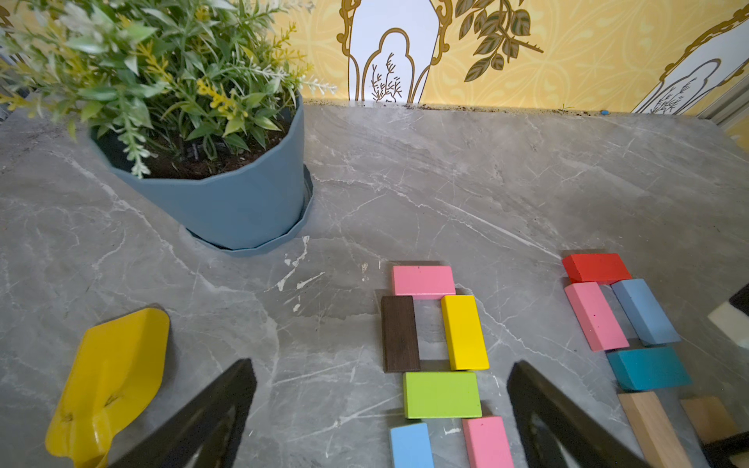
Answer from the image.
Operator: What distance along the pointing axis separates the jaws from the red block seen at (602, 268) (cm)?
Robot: 17.2 cm.
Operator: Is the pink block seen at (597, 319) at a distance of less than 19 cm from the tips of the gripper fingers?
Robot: No.
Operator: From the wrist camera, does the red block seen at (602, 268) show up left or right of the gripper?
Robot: Right.
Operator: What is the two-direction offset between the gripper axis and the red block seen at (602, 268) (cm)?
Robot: 24.6 cm to the right and 8.0 cm down.
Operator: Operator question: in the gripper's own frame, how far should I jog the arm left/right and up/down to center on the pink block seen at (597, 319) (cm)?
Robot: 21.8 cm to the right and 10.6 cm down.
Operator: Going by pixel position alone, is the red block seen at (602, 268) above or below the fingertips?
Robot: Above.
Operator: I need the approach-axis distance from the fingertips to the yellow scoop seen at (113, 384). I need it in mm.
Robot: 53 mm.
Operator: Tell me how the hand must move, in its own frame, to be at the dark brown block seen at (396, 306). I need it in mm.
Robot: 18 mm to the right, 83 mm down and 122 mm forward.
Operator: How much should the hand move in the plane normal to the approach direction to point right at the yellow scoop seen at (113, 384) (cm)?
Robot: 18.3 cm to the left and 8.6 cm down.
